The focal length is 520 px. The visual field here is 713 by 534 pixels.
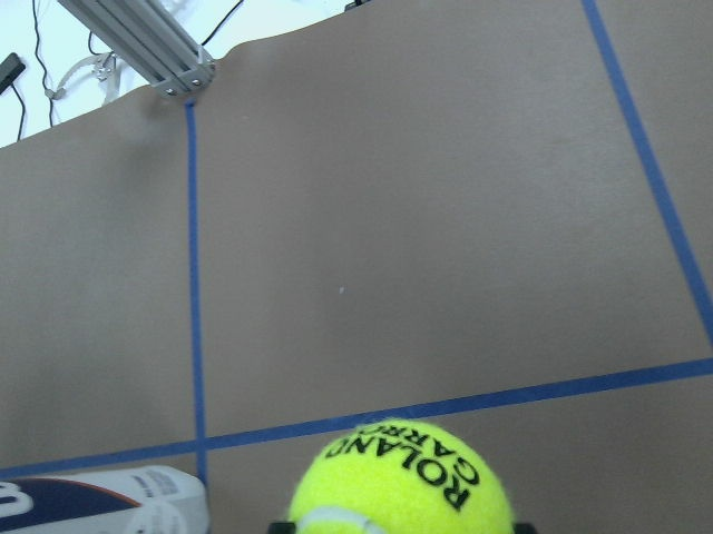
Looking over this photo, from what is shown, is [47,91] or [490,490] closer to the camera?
[490,490]

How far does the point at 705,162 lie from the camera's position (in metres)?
0.36

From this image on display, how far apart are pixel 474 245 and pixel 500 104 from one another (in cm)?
12.7

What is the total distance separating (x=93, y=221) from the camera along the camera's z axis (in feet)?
1.86

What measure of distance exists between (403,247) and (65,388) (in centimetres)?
36.4

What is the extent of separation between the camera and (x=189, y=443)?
0.44 m

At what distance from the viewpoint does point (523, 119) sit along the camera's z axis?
0.42 meters

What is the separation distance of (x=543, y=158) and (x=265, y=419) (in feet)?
1.00

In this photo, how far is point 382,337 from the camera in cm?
40.8

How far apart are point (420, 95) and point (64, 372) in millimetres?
440

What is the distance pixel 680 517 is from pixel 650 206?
20.3 centimetres

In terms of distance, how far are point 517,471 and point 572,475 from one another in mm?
34

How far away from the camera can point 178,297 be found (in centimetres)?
49.3

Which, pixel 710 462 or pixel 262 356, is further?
pixel 262 356

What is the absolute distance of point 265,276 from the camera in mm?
465

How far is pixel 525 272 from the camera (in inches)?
15.09

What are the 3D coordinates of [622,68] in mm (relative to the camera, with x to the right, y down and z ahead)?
(209, -156, 403)

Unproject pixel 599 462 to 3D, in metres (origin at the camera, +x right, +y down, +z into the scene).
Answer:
(0.157, 0.126, 0.331)

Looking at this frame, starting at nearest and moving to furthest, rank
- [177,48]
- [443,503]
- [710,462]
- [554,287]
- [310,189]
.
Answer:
[443,503]
[710,462]
[554,287]
[310,189]
[177,48]

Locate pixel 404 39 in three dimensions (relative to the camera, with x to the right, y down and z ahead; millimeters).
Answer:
(47, -215, 486)

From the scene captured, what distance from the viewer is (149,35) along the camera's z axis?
19.59 inches

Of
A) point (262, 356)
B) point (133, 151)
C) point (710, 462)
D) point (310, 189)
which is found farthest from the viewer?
point (133, 151)
